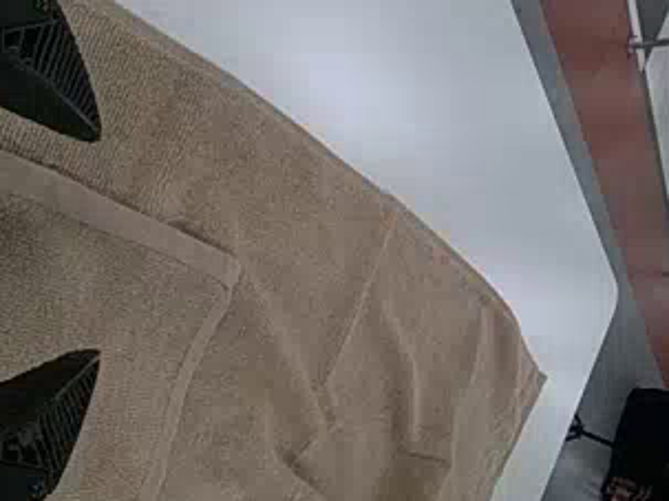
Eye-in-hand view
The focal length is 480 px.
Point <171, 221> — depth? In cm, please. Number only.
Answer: 24.5
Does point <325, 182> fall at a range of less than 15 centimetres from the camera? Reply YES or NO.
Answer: NO.
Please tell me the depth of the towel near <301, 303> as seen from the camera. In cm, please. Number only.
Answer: 32.3
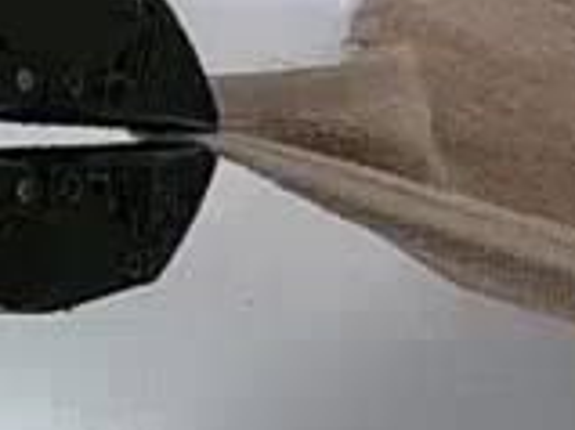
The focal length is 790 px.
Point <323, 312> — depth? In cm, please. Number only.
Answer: 29.0
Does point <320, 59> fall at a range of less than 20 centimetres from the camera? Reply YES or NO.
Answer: NO.
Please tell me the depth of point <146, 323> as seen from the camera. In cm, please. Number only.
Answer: 29.9
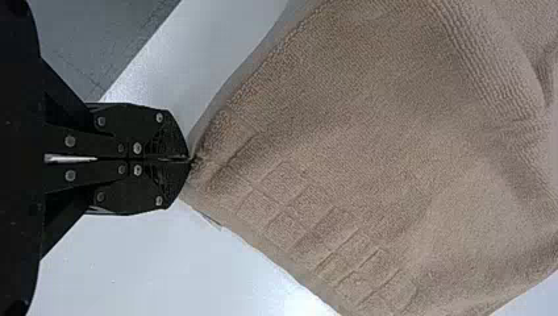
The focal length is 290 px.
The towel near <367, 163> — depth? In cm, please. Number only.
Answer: 22.8
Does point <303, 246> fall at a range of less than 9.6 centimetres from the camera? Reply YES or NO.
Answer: NO.
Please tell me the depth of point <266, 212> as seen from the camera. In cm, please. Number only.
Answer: 22.8
